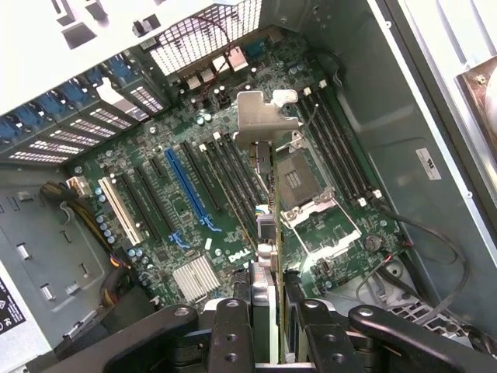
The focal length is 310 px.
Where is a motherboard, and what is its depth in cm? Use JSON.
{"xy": [178, 192], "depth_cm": 36.2}
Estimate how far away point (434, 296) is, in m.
0.376
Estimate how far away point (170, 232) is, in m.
0.363
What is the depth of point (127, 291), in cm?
31.8
